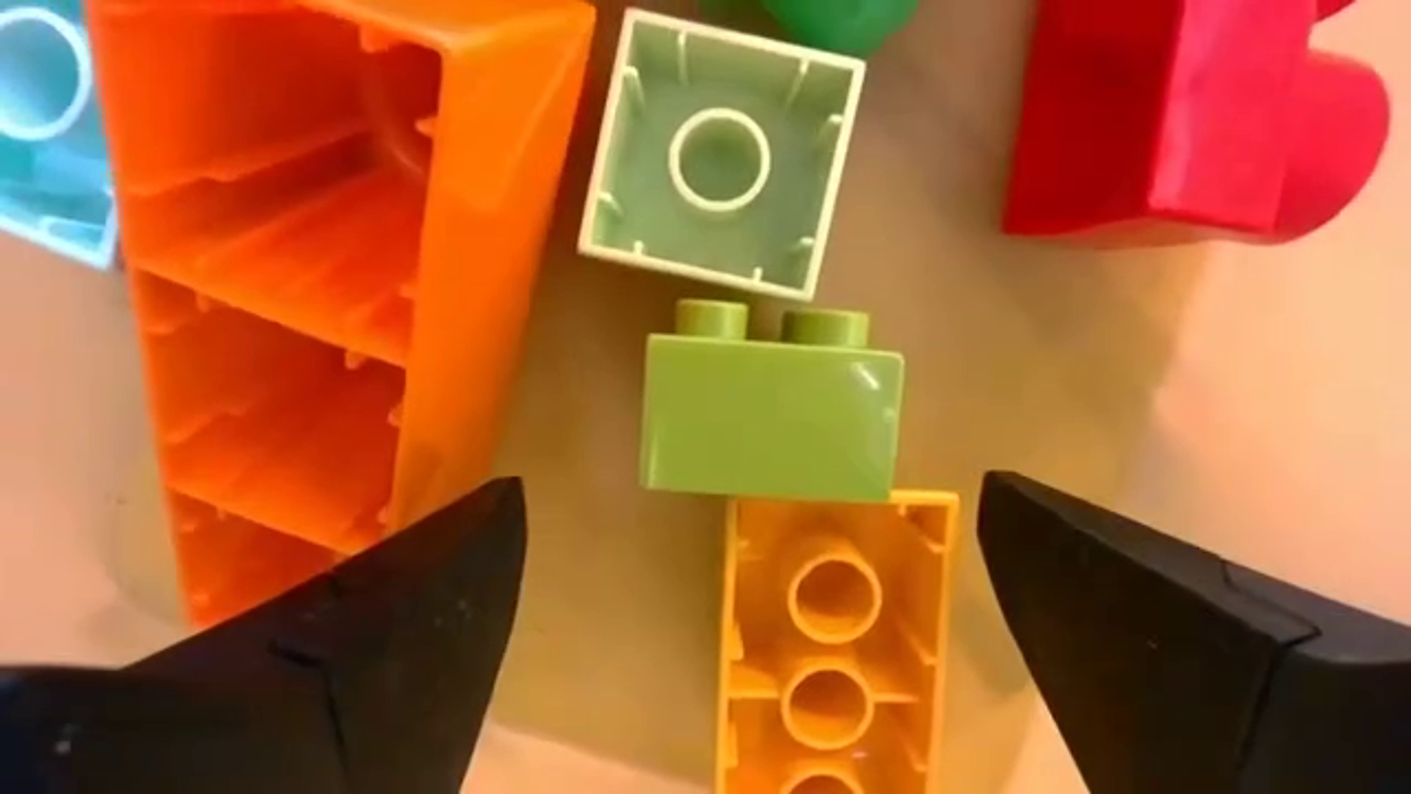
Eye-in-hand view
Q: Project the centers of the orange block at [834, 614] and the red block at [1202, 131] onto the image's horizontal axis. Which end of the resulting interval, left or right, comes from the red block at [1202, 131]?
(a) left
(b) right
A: b
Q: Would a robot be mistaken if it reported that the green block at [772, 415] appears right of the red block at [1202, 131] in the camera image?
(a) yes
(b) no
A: a
